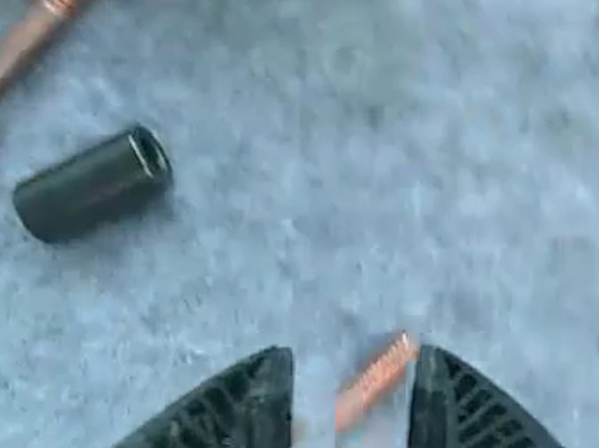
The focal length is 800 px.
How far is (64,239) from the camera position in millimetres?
206

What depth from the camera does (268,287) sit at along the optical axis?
193 mm

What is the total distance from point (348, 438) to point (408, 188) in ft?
0.197

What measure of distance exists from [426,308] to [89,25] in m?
0.111

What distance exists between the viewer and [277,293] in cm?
19.2

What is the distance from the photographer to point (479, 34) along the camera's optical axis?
7.30 inches

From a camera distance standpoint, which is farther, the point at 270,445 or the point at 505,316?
the point at 505,316

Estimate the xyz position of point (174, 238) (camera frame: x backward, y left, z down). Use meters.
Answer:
(-0.199, 0.031, 0.003)

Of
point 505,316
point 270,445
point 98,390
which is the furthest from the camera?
point 98,390

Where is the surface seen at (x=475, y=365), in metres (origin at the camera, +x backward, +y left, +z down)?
(-0.180, -0.040, 0.032)

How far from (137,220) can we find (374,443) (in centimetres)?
7.9

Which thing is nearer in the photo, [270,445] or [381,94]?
[270,445]

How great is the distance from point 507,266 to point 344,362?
4.4cm

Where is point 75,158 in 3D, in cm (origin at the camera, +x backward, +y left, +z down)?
(-19.3, 5.3, -1.6)

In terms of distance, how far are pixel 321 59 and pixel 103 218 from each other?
65 mm

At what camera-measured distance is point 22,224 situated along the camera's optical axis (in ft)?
0.634

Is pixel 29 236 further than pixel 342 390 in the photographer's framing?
Yes

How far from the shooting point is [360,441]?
185 mm

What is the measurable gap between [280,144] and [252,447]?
0.098m

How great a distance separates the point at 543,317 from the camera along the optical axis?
0.177 metres

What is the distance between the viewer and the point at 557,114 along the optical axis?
0.180 meters

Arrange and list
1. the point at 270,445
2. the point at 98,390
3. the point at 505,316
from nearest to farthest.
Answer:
the point at 270,445
the point at 505,316
the point at 98,390

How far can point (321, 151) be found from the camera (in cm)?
19.2
